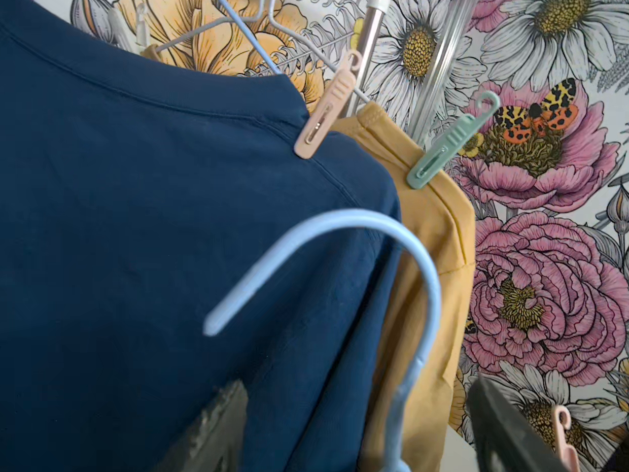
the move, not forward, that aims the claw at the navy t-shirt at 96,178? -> 17.1 cm to the left, 0.5 cm up
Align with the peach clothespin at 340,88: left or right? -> Left
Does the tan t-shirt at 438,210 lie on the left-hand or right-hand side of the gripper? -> Right
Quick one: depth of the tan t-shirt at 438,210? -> 24.4 cm
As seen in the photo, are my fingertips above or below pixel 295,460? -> Above
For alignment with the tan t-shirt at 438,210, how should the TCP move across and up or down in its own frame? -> 5.4 cm to the right, 2.3 cm down
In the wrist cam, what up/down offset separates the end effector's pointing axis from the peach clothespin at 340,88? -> 5.5 cm up
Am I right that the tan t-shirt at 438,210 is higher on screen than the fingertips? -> Yes
